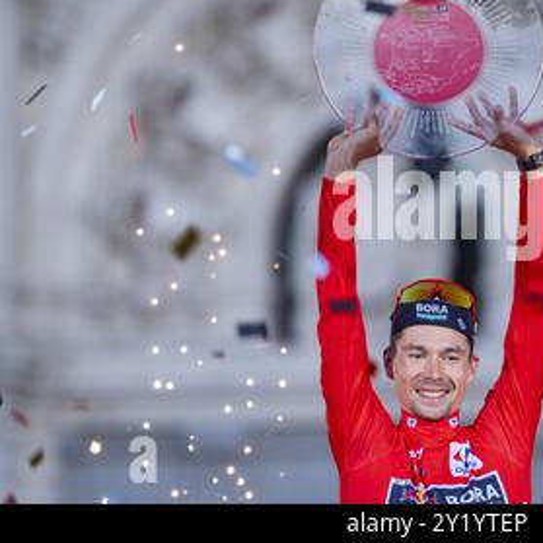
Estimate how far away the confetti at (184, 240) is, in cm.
1213.5
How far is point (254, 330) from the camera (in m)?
9.819
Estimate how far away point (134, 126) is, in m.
12.192
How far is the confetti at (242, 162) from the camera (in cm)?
1239.3
